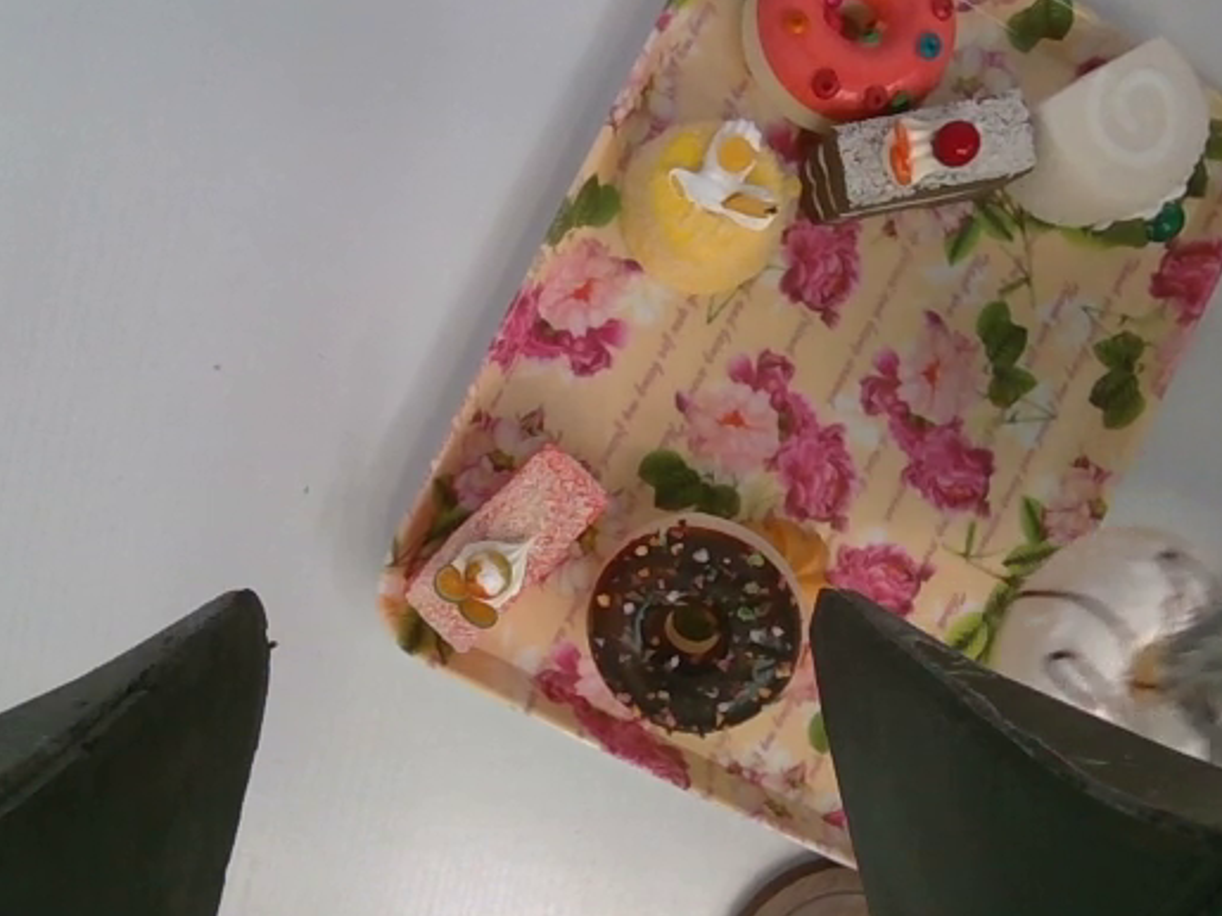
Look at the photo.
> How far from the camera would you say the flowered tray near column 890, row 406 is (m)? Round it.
0.35 m
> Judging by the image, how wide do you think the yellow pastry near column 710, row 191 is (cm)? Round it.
5 cm
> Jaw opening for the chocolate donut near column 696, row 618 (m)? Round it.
0.07 m
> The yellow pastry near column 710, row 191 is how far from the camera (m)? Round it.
0.31 m
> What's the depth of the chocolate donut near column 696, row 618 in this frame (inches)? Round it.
12 in
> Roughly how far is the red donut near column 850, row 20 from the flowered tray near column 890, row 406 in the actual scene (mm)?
125 mm
